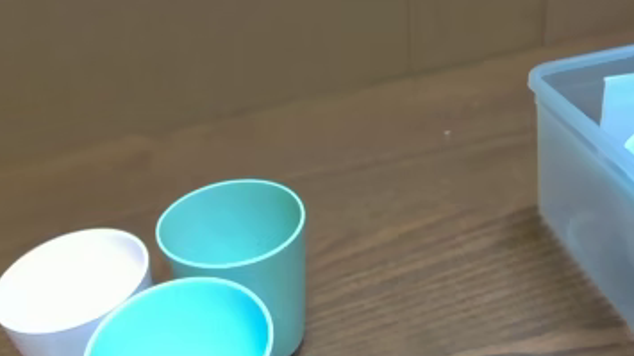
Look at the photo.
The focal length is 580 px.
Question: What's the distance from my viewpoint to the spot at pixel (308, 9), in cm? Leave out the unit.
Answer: 57.6

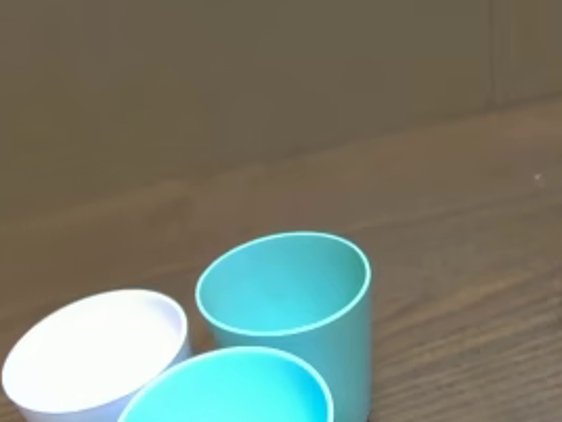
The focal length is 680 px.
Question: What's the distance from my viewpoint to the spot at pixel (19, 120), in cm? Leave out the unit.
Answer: 57.7

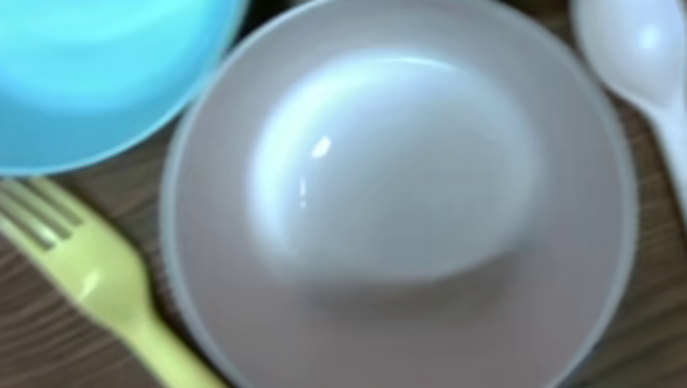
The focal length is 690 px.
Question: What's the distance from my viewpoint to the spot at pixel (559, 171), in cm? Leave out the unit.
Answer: 20.2

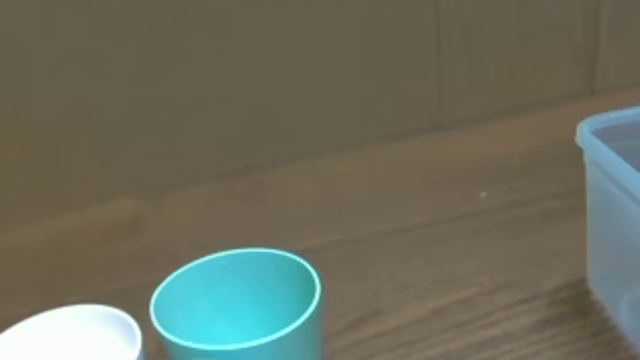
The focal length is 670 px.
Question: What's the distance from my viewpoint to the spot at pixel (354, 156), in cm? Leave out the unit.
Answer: 61.8

